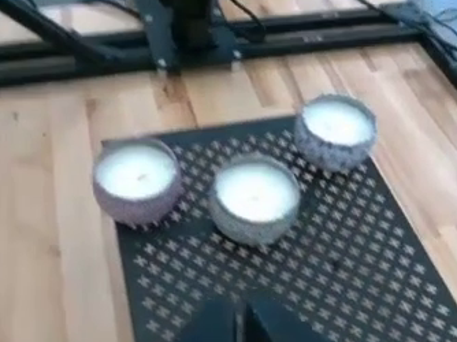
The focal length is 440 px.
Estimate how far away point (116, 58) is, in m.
0.608
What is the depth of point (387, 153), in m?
0.564
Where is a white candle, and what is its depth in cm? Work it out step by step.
Pixel: (137, 168)
Endpoints: (95, 172), (177, 172)
Apparent span = 177 − 95 = 82 px
True span ≈ 5.7 cm
Distance = focal length × true span ÷ apparent span = 440 × 5.7 ÷ 82 = 30.6 cm
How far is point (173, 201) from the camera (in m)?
0.311
